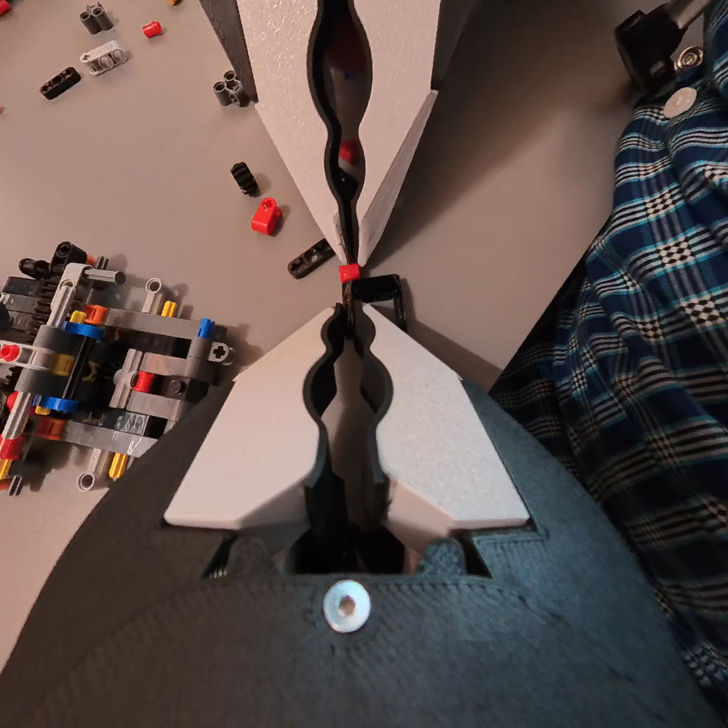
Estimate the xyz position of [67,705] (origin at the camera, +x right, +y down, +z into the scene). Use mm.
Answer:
(-33, 38, 42)

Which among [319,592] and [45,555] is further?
[45,555]

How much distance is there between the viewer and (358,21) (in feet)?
0.345

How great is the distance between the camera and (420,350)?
0.107 m

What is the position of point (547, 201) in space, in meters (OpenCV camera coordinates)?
(0.077, -0.069, 0.157)

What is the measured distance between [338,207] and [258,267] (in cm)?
5.0

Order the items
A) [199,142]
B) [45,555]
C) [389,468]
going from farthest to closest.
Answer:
[199,142] → [45,555] → [389,468]

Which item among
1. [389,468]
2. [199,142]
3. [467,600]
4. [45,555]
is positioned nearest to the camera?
[467,600]

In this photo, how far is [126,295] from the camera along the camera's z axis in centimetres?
16.5

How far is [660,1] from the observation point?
174 millimetres

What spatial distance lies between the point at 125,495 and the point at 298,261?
0.114 m

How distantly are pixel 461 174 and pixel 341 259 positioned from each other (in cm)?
6.8

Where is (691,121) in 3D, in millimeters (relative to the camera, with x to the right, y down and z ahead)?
(104, -78, 119)

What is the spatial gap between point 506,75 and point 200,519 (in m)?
0.219

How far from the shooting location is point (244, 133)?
0.592 ft

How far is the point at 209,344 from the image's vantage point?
14.0 centimetres

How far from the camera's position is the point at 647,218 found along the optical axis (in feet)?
0.403

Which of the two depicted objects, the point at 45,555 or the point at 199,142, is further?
the point at 199,142

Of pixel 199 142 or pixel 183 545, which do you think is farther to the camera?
pixel 199 142

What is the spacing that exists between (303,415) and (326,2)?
121 millimetres

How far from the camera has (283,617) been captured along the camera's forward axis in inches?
1.94

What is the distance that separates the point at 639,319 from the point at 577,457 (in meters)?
0.064

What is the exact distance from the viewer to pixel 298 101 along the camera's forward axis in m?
0.116
